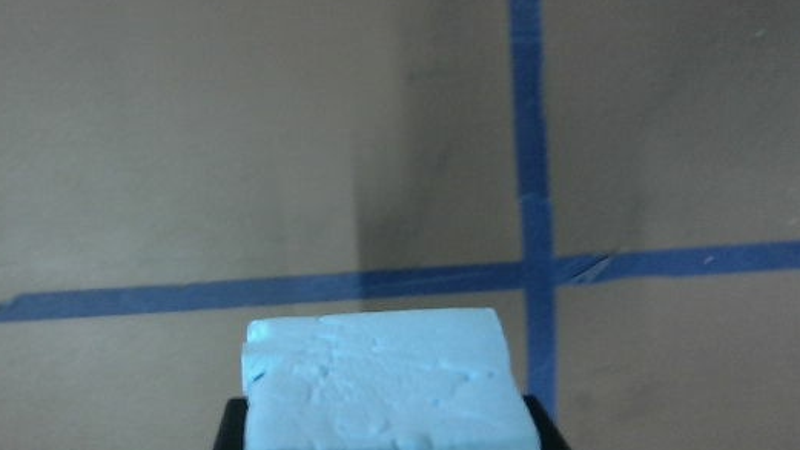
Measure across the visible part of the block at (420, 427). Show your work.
Physical size ≈ 5.5 cm
Edges: (246, 427), (533, 427)
Size in the image = 533 - 246 = 287 px
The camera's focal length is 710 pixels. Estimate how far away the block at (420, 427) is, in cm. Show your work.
Depth = focal length * physical size / size in the image = 710 * 5.5 / 287 = 13.6 cm
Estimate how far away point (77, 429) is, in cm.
25.1
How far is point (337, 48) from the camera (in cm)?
22.2
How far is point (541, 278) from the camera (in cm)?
23.6
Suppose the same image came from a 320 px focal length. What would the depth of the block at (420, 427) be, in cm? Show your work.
Depth = focal length * physical size / size in the image = 320 * 5.5 / 287 = 6.1 cm
